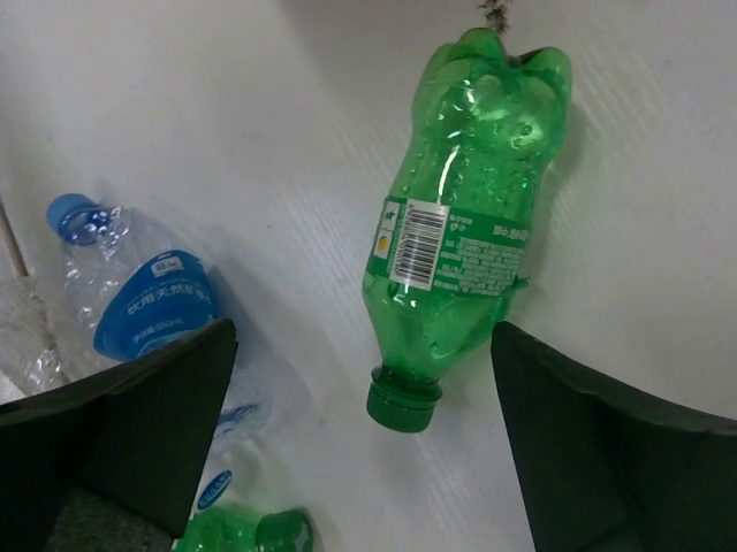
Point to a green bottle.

(x=473, y=219)

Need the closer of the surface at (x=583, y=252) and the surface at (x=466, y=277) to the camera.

The surface at (x=466, y=277).

